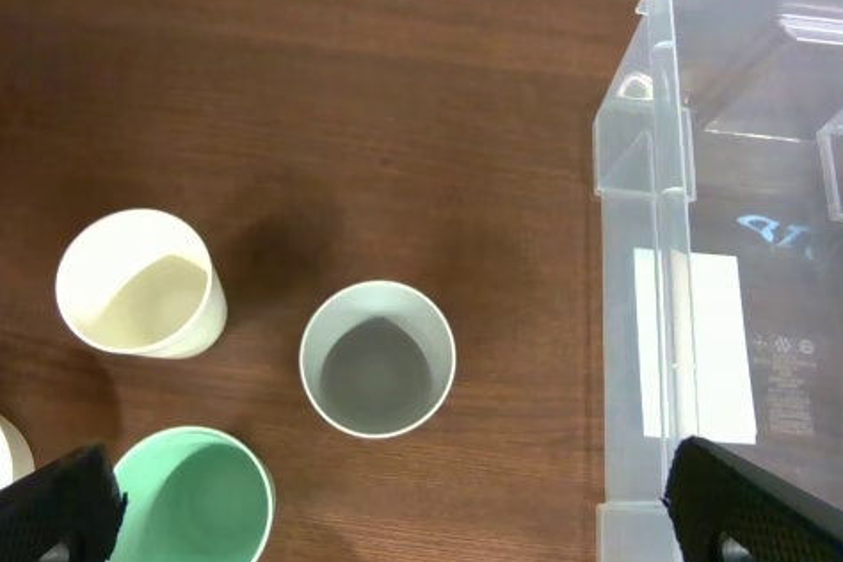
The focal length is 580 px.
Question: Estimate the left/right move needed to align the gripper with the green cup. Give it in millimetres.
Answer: 119 to the left

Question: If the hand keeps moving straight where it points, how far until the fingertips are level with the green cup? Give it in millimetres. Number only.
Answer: 175

